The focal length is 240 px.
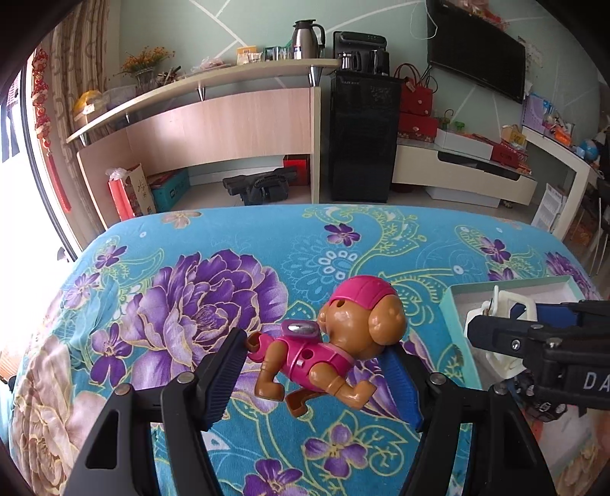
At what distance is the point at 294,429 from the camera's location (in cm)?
14.2

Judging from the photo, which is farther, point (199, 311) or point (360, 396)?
point (199, 311)

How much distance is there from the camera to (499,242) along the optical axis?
28.9 centimetres

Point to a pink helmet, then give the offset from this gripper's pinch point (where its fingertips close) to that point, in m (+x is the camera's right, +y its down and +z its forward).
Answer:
(363, 290), offset (0.025, -0.025, -0.028)

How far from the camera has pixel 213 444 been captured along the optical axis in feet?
0.418

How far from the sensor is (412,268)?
255 mm

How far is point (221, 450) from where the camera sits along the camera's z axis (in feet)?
0.408

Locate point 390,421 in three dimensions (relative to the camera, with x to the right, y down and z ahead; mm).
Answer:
(62, 117, 144)

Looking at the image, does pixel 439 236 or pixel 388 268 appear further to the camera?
pixel 439 236

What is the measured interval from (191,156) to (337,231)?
132.7cm

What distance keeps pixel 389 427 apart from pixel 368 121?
1.174 m

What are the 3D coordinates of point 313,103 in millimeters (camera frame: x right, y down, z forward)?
(14, -599, 693)

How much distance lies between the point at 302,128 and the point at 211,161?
577 mm

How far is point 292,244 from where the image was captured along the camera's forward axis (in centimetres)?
28.5

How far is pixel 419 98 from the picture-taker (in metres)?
0.997

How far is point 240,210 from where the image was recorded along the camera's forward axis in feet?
1.157

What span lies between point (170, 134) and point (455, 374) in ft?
5.252

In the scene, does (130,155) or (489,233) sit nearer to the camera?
(489,233)
